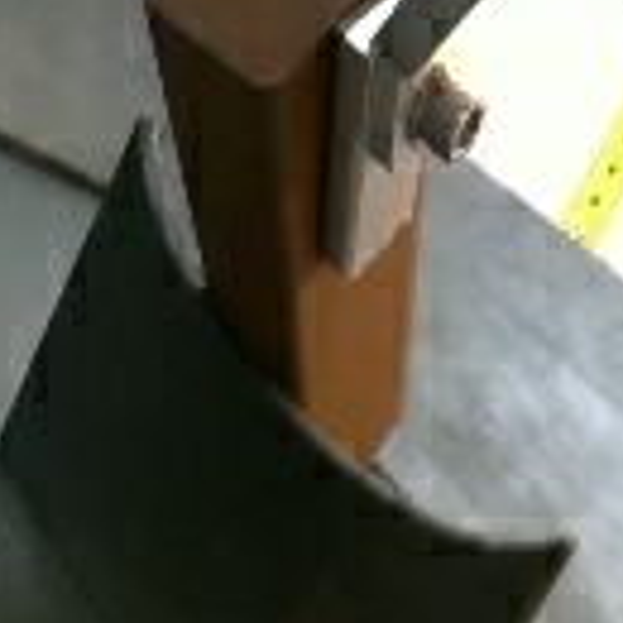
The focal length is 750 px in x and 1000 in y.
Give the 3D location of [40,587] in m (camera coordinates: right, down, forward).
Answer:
(-0.060, 0.046, 0.162)

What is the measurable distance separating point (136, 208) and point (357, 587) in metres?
0.08

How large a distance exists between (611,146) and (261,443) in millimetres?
462

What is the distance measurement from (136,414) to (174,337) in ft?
0.05

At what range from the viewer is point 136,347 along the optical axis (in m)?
0.17

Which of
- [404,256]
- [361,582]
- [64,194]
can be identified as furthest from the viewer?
[64,194]

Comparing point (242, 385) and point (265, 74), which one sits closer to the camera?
point (265, 74)

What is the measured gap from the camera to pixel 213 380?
160 millimetres

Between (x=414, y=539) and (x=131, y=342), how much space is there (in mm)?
75

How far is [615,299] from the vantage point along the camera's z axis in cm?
45.7

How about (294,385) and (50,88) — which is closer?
(294,385)

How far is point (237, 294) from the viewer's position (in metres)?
0.15

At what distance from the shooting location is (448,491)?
0.38m

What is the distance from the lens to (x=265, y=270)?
0.14 m

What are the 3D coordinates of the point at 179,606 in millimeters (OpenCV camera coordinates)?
(-28, 47, 157)

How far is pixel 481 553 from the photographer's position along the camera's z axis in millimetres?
130

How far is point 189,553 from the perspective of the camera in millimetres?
158

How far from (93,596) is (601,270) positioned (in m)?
0.38

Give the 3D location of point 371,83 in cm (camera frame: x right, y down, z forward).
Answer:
(0.9, -2.7, 11.8)

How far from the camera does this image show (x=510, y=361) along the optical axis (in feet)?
1.39

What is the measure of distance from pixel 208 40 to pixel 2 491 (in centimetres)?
10.6

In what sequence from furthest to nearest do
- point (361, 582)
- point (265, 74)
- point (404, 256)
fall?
point (404, 256) → point (361, 582) → point (265, 74)

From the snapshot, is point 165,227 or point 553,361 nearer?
point 165,227
